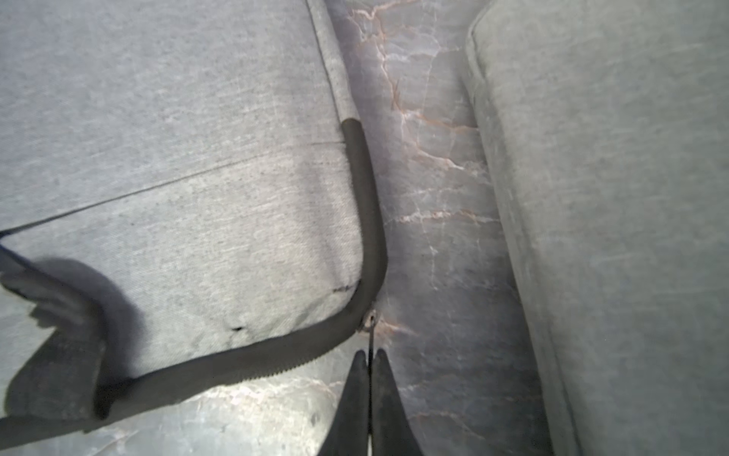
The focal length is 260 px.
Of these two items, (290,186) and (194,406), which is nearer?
(290,186)

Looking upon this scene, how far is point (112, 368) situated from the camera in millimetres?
106

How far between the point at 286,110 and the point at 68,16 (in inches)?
4.48

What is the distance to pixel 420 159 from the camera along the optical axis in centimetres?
13.1

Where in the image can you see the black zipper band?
(367, 221)

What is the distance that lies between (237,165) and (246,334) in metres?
0.063

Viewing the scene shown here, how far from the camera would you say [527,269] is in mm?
88

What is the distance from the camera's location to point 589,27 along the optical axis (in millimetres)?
96

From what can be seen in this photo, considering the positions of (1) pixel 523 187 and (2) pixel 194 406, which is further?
(2) pixel 194 406

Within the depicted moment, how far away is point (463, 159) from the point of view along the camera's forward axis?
0.128m

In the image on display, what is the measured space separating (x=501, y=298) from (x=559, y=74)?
86 mm

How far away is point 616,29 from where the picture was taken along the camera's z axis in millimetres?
93

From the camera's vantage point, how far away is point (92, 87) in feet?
0.358

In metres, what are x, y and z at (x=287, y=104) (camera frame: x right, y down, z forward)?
(-0.030, -0.045, 0.102)

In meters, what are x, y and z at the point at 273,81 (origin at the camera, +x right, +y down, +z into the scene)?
(-0.037, -0.054, 0.103)

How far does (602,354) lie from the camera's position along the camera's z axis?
75 mm

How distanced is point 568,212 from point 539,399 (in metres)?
0.075

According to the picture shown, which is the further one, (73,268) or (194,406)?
(194,406)
